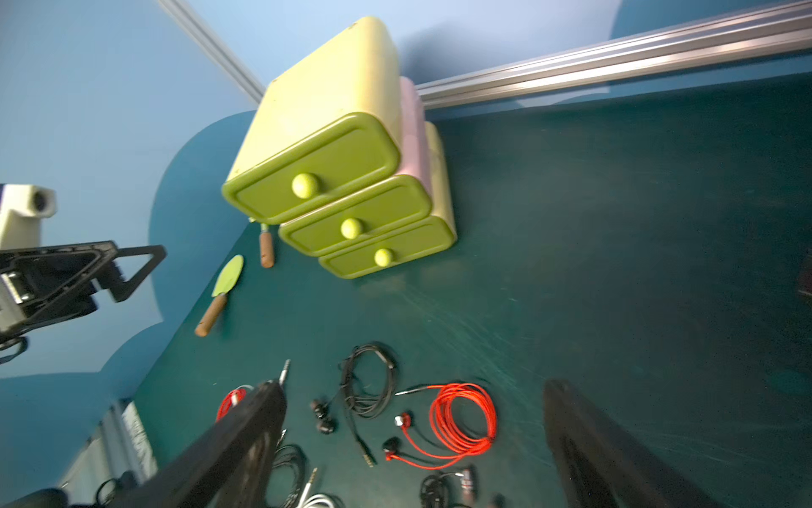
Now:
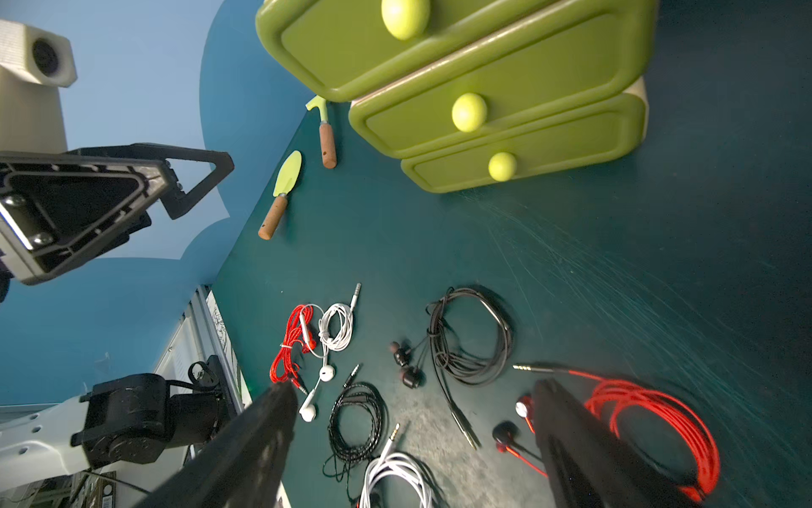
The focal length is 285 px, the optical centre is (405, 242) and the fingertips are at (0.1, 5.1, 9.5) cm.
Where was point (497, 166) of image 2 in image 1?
[379, 257]
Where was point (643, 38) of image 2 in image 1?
[423, 195]
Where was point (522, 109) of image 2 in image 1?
[383, 225]
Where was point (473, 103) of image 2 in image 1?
[353, 223]
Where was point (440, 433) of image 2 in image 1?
[348, 466]
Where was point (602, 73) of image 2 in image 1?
[414, 208]
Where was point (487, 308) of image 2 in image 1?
[380, 357]
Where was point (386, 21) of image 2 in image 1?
[295, 191]
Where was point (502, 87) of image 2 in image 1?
[368, 215]
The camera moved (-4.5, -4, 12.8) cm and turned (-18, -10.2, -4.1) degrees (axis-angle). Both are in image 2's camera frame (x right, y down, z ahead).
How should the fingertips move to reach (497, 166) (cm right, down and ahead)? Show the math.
Match in image 1: (379, 257)
Lens distortion: small
Corrected for the turn = (379, 257) rotated by (18, 10.2, 4.1) degrees = (433, 165)
Parallax in x = 433 − 497 = -64 px
Pixels from centre = 433 − 405 = 28 px
Depth = (focal length × move right − pixels from centre × move ahead) ÷ parallax = (285 × (-4.5) − 28 × 12.8) ÷ (-64) = (-1282.5 − 358.4) ÷ (-64) = -1640.9 ÷ (-64) = 25.6 cm
Right of the camera ≈ 8.3 cm
Down from the camera ≈ -6.3 cm
Offset = (right, down, depth) − fingertips = (8.3, -6.3, 25.6) − (0.1, 5.1, 9.5) = (8.2, -11.4, 16.1) cm
If I closed now, would that point be between the fingertips? no
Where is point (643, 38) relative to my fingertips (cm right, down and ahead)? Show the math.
Match in image 1: (423, 195)
Lens distortion: small
Corrected for the turn = (423, 195) rotated by (18, 10.2, 4.1) degrees = (488, 95)
Parallax in x = 488 − 643 = -155 px
Pixels from centre = 488 − 405 = 83 px
Depth = (focal length × move right − pixels from centre × move ahead) ÷ parallax = (285 × (-4.5) − 83 × 12.8) ÷ (-155) = (-1282.5 − 1062.4) ÷ (-155) = -2344.9 ÷ (-155) = 15.1 cm
Right of the camera ≈ 12.7 cm
Down from the camera ≈ -10.1 cm
Offset = (right, down, depth) − fingertips = (12.7, -10.1, 15.1) − (0.1, 5.1, 9.5) = (12.6, -15.2, 5.6) cm
If I closed now, would that point be between the fingertips? no
